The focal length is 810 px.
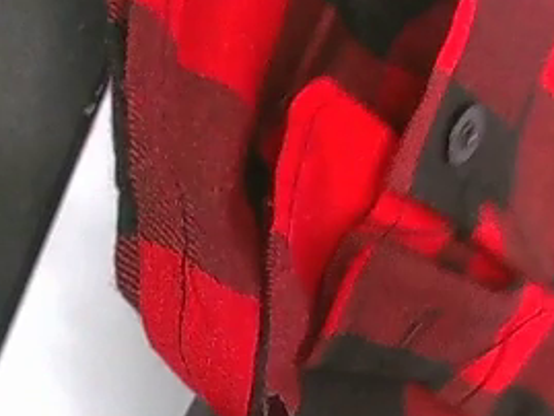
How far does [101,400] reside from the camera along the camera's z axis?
0.197 m

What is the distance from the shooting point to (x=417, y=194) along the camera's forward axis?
19.1cm

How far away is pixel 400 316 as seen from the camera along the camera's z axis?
196 mm

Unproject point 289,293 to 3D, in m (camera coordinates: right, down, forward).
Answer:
(0.003, 0.018, 0.173)

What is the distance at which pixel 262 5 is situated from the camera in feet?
0.605

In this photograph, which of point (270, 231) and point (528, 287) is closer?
point (270, 231)

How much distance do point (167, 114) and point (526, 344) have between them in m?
0.123

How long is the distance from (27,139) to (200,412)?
88 millimetres

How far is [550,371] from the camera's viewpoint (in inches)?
9.20

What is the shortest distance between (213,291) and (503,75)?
9.9 centimetres

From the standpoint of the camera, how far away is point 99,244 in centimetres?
19.4

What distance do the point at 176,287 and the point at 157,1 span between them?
59 mm

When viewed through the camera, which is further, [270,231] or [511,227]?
[511,227]

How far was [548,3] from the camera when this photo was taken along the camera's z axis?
0.709ft

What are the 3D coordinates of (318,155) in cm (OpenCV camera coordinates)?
(0.9, -1.1, 17.7)

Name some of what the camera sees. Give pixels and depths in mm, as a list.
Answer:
- dark button [466, 130]: 198 mm

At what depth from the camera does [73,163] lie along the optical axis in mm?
189
